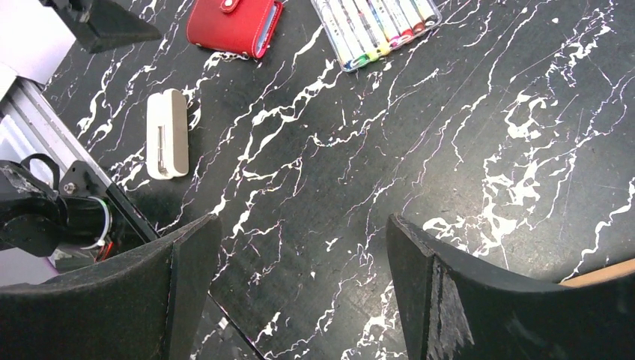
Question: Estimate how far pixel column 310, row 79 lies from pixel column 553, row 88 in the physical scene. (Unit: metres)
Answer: about 0.224 metres

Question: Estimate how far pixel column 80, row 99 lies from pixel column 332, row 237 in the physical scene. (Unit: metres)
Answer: about 0.429 metres

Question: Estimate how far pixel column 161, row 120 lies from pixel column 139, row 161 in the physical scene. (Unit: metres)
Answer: about 0.076 metres

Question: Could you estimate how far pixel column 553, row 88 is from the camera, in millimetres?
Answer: about 274 millimetres

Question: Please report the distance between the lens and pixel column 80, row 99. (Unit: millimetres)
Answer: about 468 millimetres

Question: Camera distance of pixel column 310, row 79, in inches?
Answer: about 13.8 inches

